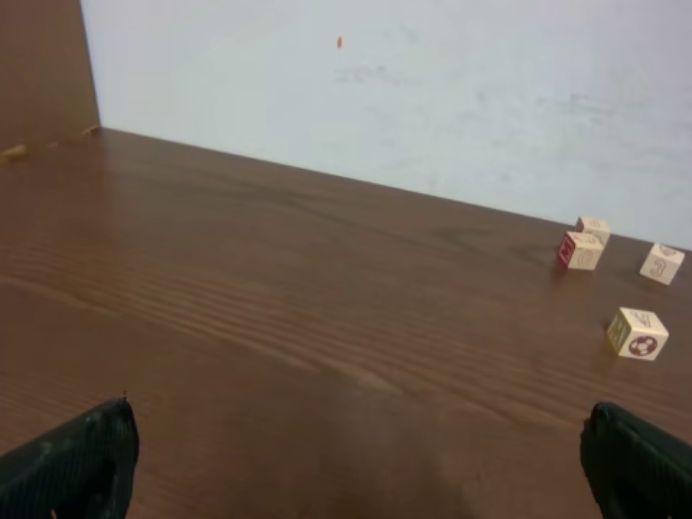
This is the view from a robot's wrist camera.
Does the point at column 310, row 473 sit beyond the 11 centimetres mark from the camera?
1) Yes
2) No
1)
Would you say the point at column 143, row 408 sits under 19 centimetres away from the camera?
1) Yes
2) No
2)
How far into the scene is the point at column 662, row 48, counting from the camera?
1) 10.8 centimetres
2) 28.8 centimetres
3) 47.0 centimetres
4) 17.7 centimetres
3)
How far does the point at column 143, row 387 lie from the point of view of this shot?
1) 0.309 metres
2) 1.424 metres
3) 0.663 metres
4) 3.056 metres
1)
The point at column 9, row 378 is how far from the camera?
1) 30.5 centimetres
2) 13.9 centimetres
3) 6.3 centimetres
1)
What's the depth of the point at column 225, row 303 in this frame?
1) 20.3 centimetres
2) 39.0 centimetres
2)
